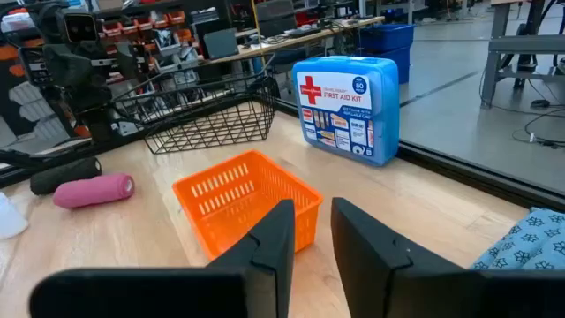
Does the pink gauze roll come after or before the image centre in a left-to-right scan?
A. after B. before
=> B
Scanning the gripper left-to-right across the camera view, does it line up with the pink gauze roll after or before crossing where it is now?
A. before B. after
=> A
